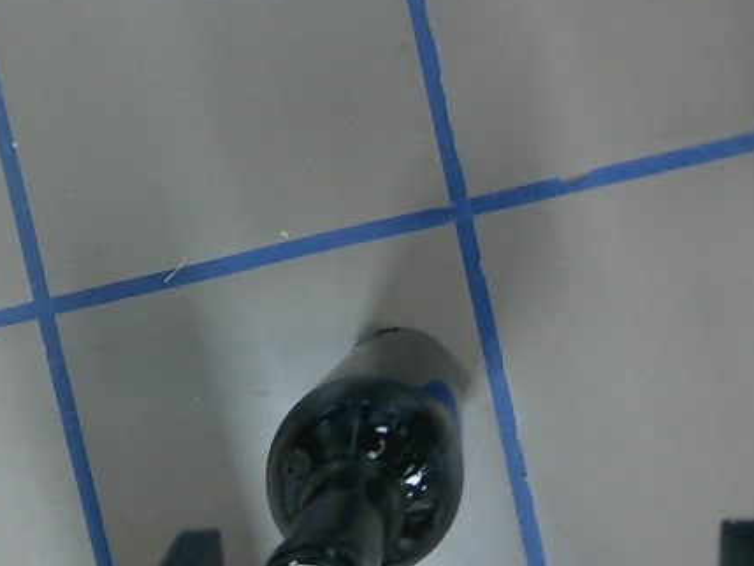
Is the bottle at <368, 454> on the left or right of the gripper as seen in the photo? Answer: Left.
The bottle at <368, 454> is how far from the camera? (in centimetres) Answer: 28.9 cm.
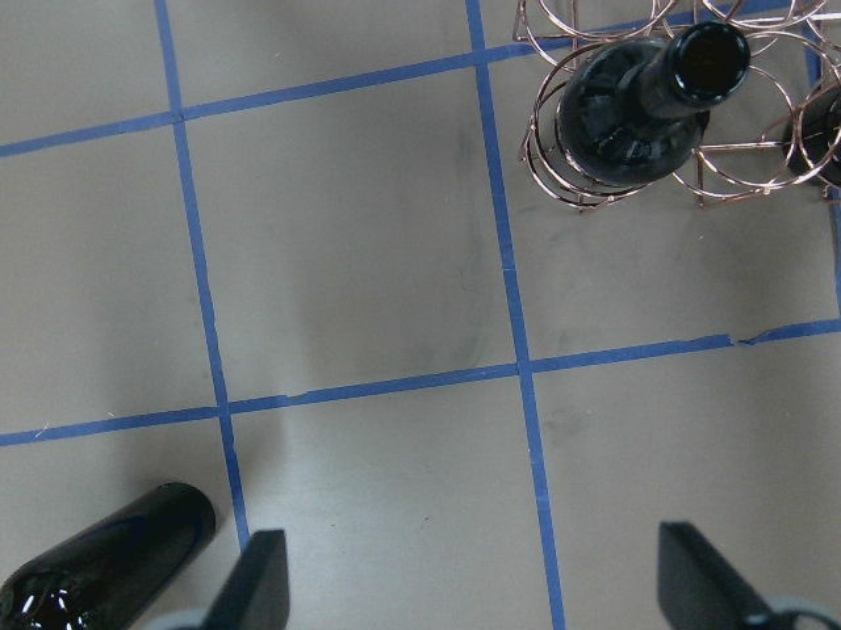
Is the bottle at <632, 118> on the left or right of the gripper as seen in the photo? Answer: Right.
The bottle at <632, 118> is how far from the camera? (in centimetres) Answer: 26.8 cm.
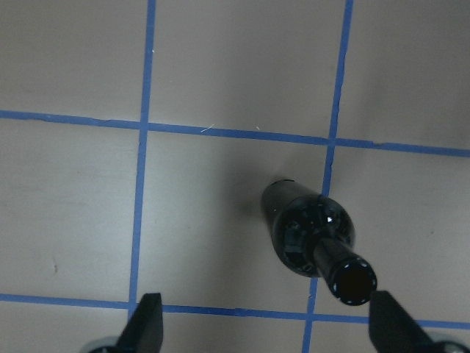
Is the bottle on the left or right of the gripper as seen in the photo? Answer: Right.
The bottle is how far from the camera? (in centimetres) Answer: 27.6 cm.
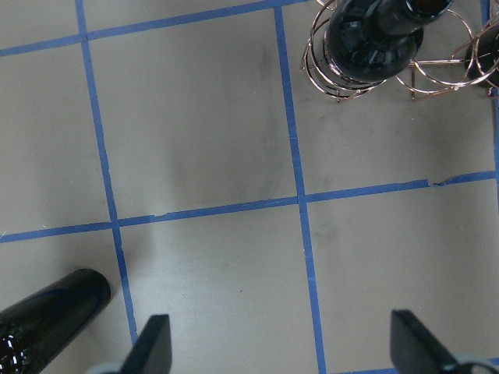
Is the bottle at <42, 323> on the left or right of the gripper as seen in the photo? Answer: Left.
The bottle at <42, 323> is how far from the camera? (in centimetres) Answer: 35.0 cm.
